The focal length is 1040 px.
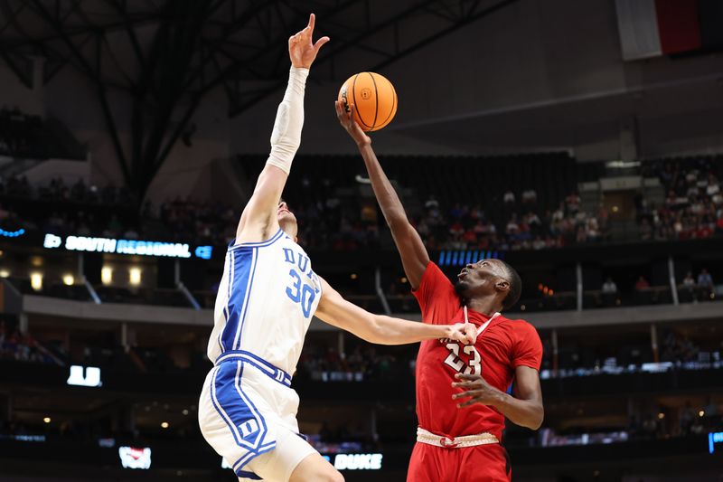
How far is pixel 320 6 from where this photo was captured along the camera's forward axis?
5028 cm

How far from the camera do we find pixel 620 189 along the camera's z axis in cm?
4847

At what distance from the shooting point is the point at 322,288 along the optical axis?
6.42m

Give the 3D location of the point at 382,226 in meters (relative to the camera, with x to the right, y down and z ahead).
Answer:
(0.99, -0.67, 48.25)

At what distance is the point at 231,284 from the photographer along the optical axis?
234 inches

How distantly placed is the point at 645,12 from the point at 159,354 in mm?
28623

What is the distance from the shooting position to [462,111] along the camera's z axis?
175 feet

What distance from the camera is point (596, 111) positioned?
2052 inches

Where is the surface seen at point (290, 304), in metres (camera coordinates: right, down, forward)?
(-0.41, 0.36, 5.96)

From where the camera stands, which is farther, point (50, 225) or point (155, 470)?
point (50, 225)

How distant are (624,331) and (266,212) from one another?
41032mm

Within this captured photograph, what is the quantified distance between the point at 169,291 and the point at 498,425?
3648cm

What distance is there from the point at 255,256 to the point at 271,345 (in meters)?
0.54

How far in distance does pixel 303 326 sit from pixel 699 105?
4893 cm

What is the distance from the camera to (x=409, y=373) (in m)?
38.6

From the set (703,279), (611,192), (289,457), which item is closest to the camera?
(289,457)

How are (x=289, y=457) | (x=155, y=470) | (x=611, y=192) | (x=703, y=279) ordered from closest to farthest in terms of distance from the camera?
(x=289, y=457) < (x=155, y=470) < (x=703, y=279) < (x=611, y=192)

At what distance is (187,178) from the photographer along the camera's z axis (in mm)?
52125

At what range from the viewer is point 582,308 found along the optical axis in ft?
141

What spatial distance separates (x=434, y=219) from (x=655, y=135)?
43.1ft

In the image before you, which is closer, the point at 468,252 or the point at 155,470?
the point at 155,470

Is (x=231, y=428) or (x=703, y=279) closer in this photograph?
(x=231, y=428)

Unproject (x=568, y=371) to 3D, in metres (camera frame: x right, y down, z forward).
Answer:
(7.64, 4.82, 38.31)
